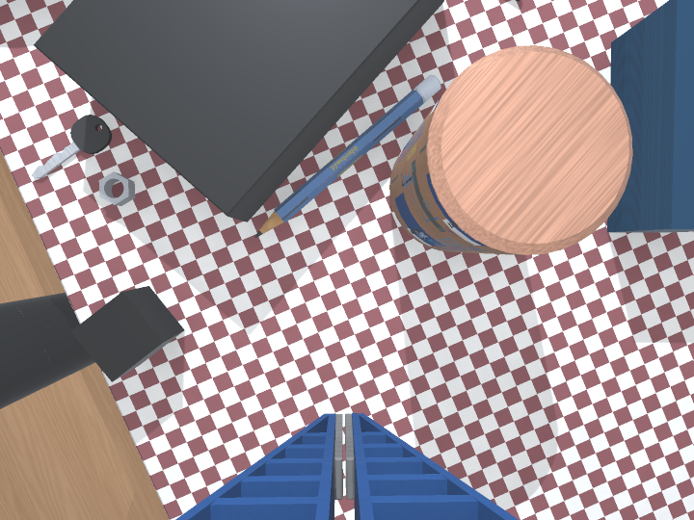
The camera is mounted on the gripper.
> Please determine how far apart the block near (657, 120) and the nut near (108, 186) are.
a) 7.4 inches
b) 11.7 inches
b)
> What's the length of the vector from the cube near (127, 331) to the pencil near (352, 153)?
a) 3.0 inches
b) 4.2 inches
c) 6.0 inches
c)
> Compared to the can near (515, 157), how much farther from the lens is the block near (657, 120)?
a) 5.9 inches
b) 2.9 inches
b)
